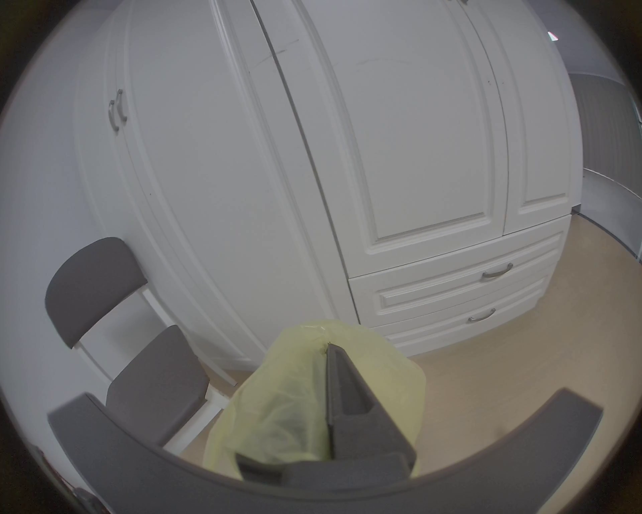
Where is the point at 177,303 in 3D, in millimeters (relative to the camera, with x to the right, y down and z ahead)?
(-479, 150, 462)

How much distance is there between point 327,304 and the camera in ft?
1.347

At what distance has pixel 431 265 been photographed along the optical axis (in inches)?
13.20

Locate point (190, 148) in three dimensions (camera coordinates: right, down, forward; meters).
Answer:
(-0.244, -0.204, 0.241)

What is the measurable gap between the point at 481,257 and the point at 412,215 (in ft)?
0.743

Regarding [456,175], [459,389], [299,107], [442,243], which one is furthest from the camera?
[459,389]

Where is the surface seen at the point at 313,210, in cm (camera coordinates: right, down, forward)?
(-1.3, -8.3, 29.7)

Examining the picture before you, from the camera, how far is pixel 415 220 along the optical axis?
0.293m

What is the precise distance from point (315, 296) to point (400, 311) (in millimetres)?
220

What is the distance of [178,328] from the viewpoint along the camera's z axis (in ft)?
1.434

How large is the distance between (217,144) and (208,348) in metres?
0.742

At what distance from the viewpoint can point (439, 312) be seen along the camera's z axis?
0.412m

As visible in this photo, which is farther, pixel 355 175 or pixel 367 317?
pixel 367 317

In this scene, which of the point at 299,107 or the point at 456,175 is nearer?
the point at 299,107

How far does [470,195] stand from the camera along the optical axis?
258 mm

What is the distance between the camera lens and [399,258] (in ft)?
1.099

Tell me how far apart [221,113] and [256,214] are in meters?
0.193

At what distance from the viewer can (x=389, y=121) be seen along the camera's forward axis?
0.705 feet

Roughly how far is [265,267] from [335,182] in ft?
0.734

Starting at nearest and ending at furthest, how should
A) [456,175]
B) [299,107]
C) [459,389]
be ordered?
[299,107], [456,175], [459,389]

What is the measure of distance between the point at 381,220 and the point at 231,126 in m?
0.308

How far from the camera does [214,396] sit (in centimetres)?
25.1

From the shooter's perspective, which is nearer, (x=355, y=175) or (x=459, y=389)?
(x=355, y=175)
